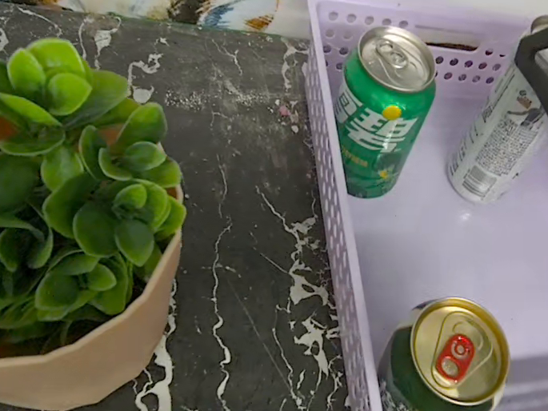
[request] Depth-wise, which is further back, point (131, 49) or point (38, 225)?
[reply] point (131, 49)
[request] Range to point (503, 224)?
[reply] 43.6 centimeters
[request] Point (266, 101) closer than 60 centimeters to the lens?
[reply] yes
[request] How far does point (431, 203) lie from the point of view of this shot?
[reply] 43.9 centimeters
[request] Roughly how far is point (38, 225) from point (266, 101) in the actual scene?
[reply] 27.2 centimeters
[request] From where this photo was taken, how far away is point (27, 30)?
[reply] 48.8 centimeters
